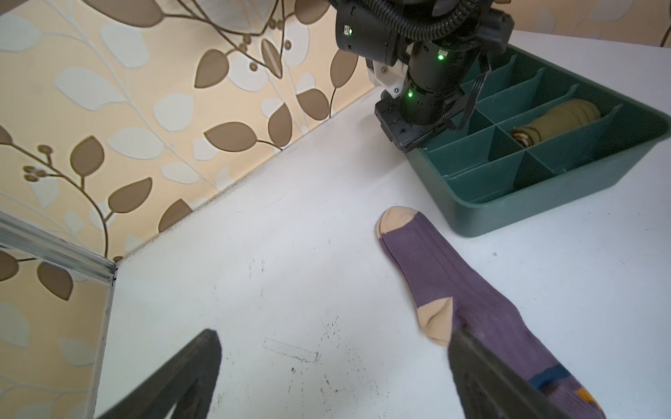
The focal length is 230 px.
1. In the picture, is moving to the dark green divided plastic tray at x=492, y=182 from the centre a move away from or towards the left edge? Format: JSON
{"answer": "away from"}
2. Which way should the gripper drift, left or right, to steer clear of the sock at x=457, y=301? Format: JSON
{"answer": "left"}
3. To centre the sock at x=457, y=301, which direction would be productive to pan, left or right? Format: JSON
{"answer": "right"}
